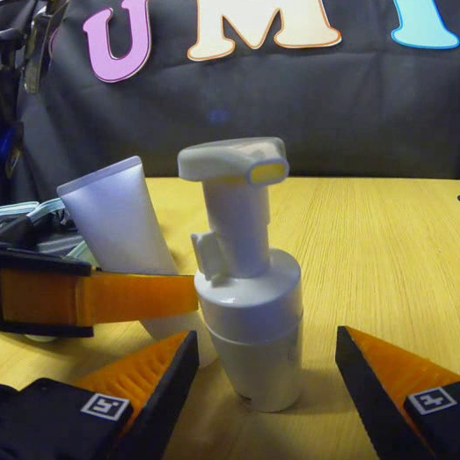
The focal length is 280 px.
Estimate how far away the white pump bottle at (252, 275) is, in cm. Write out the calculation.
True size ≈ 4.6 cm
Edges: (195, 282), (300, 270)
Size in pixels = √((300 - 195)² + (282 - 270)²) = 106 px
Depth = focal length × true size / size in pixels = 280 × 4.6 / 106 = 12.2 cm
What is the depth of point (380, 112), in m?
0.576
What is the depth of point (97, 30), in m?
0.577
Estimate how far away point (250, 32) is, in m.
0.551
